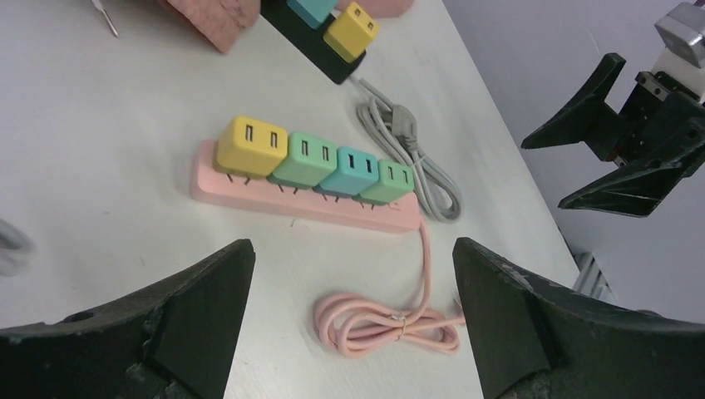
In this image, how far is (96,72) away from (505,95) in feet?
2.242

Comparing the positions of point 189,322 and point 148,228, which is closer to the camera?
point 189,322

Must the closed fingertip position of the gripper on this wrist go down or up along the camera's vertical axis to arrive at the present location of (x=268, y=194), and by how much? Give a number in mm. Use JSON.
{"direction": "up", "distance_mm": 23}

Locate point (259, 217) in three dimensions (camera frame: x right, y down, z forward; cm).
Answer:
(-8.3, 1.4, 30.5)

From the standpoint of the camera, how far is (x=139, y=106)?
0.894 ft

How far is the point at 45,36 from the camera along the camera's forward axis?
0.249 meters

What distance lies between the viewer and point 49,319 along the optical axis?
205 mm

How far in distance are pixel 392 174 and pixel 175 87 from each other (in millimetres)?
196

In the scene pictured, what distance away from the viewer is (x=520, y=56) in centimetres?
68.0

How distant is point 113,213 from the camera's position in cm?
24.0

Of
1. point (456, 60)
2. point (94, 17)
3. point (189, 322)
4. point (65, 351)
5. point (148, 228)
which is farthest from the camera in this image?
point (456, 60)

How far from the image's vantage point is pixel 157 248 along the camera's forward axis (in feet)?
0.820

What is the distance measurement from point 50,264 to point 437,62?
0.547m

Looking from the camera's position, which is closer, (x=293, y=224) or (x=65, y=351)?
(x=65, y=351)

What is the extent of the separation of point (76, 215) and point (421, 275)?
31.5 cm

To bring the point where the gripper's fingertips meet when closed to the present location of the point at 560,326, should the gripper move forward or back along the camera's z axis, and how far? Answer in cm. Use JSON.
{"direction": "back", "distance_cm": 7.7}

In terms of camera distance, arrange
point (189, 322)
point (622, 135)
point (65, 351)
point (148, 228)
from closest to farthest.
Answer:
1. point (65, 351)
2. point (189, 322)
3. point (148, 228)
4. point (622, 135)

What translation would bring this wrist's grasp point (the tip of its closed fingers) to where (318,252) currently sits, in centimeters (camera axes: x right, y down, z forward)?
(-3.4, 2.9, 18.0)

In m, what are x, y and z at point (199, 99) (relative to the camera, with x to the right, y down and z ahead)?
(-0.136, -0.087, 0.305)

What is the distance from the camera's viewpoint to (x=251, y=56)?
0.353 m

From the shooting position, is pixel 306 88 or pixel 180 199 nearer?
pixel 180 199

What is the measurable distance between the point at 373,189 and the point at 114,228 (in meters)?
0.194

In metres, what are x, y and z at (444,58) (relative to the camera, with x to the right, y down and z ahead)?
(0.144, -0.237, 0.598)

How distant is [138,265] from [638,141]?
1.506ft

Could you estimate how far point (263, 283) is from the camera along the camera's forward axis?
0.946 feet

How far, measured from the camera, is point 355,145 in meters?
0.402

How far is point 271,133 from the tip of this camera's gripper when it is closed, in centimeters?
13.6
